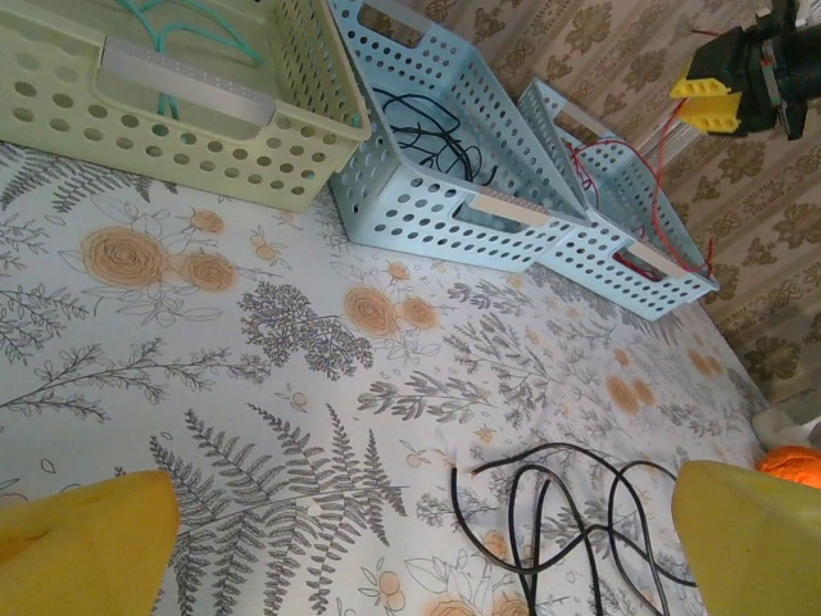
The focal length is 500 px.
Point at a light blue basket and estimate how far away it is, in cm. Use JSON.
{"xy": [631, 211], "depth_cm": 68.9}
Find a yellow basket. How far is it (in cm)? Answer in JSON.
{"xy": [280, 122], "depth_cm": 28.0}
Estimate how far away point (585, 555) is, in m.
0.312
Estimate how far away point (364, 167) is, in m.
0.344
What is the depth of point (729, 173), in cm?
79.6
